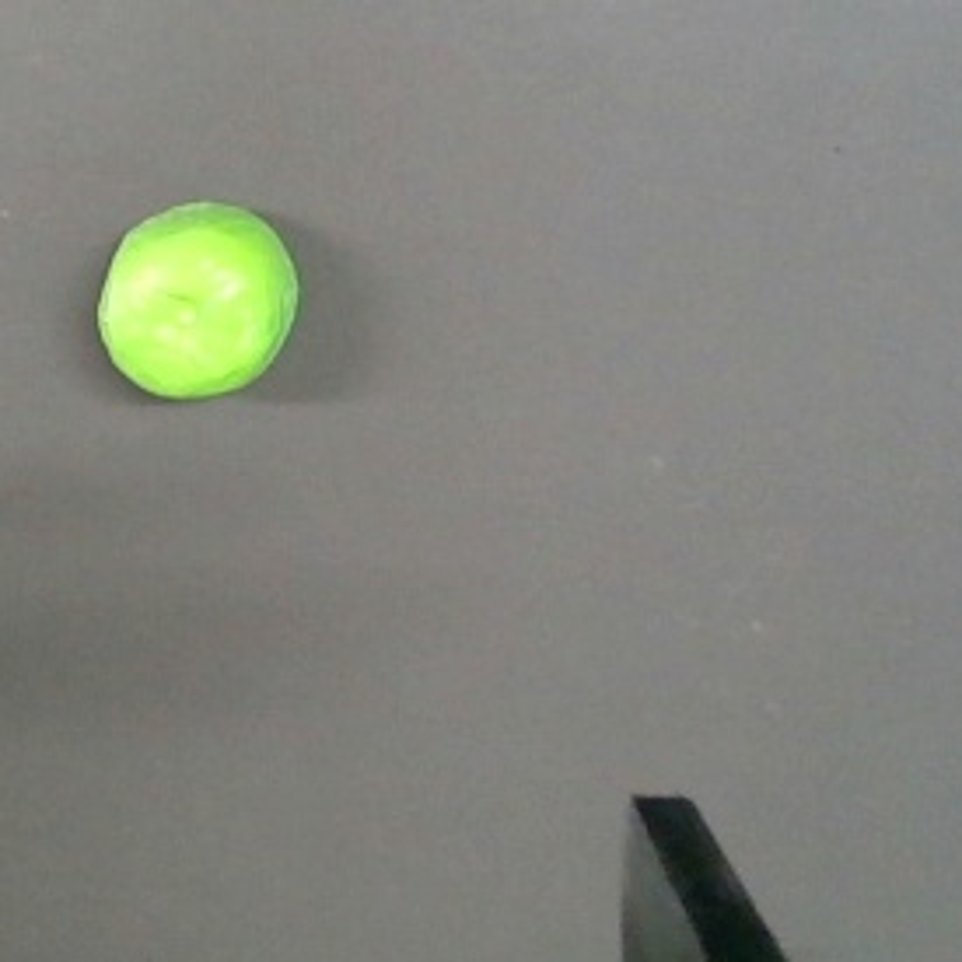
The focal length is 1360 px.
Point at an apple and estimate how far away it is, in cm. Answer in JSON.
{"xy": [201, 306], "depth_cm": 49.2}
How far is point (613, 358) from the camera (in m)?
0.56
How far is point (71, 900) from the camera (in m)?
0.62
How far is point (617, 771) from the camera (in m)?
0.59
